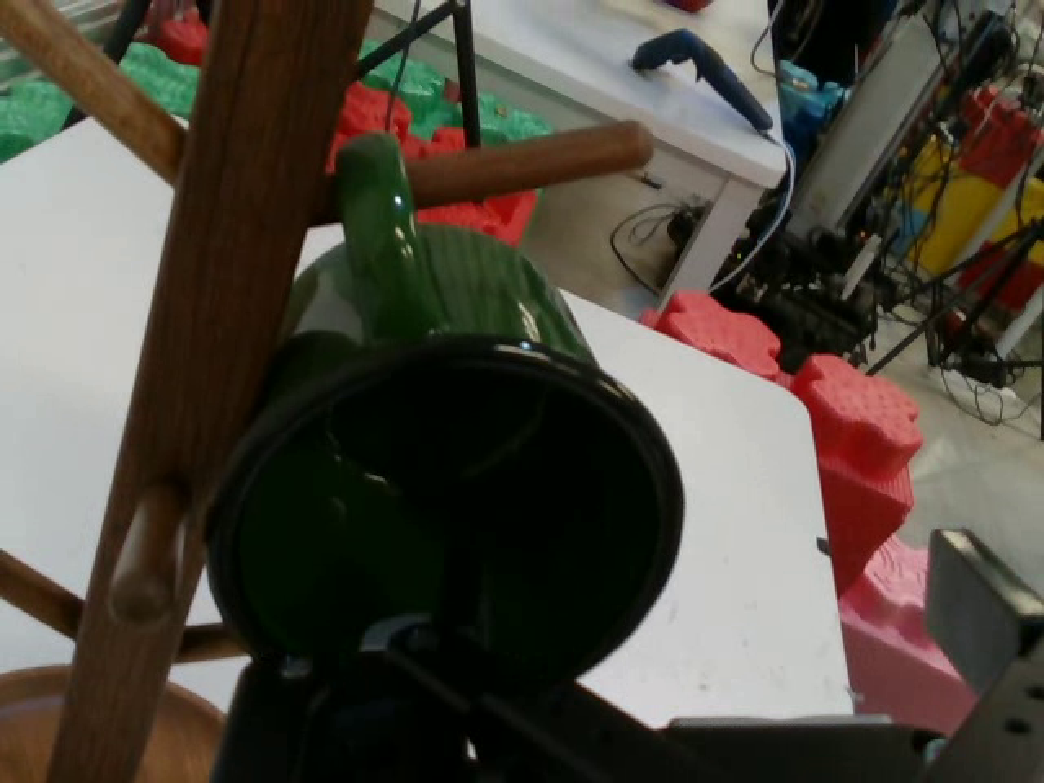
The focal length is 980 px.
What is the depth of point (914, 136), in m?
2.10
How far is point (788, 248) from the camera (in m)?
2.06
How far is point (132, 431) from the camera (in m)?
0.19
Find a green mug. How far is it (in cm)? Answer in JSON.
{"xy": [444, 464], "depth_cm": 26.2}
